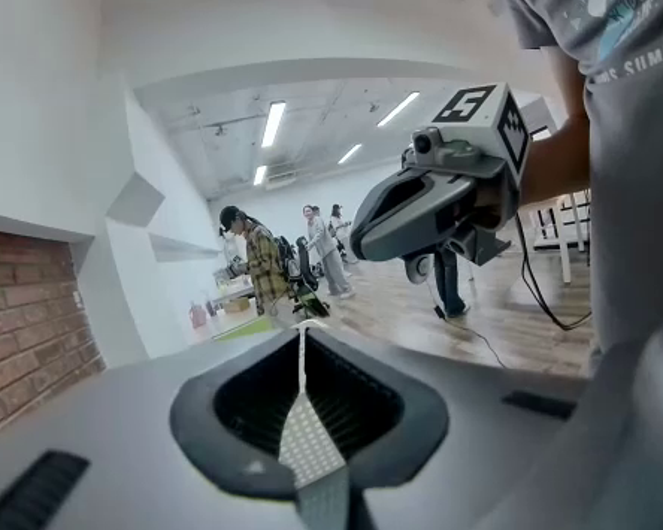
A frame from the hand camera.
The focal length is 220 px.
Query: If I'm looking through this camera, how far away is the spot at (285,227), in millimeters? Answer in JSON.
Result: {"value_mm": 4824}
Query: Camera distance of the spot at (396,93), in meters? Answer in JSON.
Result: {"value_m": 3.267}
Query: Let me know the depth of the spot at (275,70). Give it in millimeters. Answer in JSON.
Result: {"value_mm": 961}
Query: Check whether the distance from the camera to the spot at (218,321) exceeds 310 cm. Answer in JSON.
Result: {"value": false}
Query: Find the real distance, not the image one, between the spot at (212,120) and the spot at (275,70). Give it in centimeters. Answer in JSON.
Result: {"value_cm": 203.3}
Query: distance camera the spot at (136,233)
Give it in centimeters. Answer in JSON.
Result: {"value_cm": 82.3}
